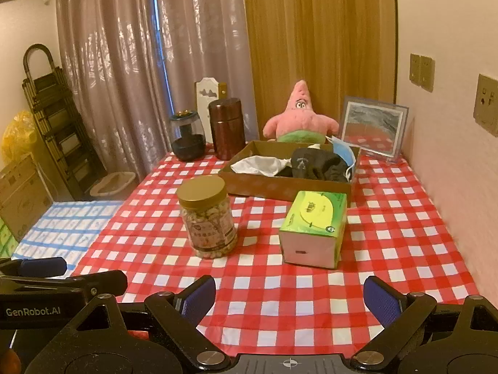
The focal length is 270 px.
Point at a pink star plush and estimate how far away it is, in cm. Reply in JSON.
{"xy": [297, 124], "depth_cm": 80.2}
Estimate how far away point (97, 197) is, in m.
1.811
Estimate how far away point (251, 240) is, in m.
0.551
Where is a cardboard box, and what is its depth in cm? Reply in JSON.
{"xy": [311, 232], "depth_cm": 43.2}
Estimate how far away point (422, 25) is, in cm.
52.3
